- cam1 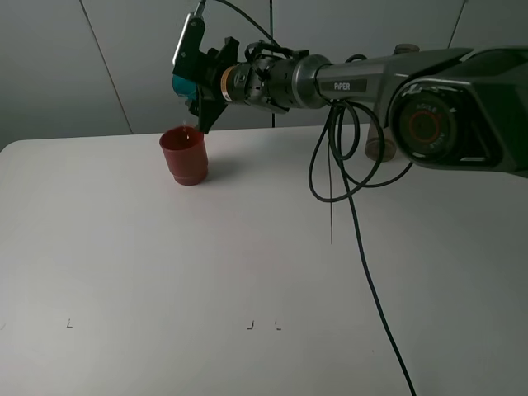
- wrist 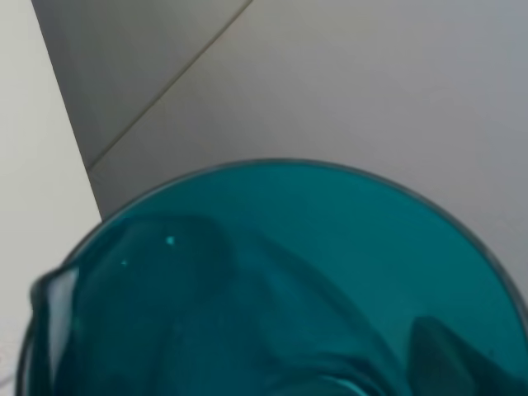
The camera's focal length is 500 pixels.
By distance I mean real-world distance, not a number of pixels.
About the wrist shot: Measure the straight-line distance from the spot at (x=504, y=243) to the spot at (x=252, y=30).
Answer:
roughly 22.3 cm
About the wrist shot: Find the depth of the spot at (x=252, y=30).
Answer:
roughly 36.8 cm
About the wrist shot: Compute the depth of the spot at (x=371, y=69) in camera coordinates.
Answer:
roughly 33.0 cm
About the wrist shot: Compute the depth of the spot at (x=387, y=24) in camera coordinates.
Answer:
roughly 32.1 cm
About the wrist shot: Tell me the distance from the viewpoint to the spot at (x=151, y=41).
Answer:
roughly 41.2 cm
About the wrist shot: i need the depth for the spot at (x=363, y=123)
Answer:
roughly 33.8 cm
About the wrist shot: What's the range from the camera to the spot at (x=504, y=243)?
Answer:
roughly 30.7 cm
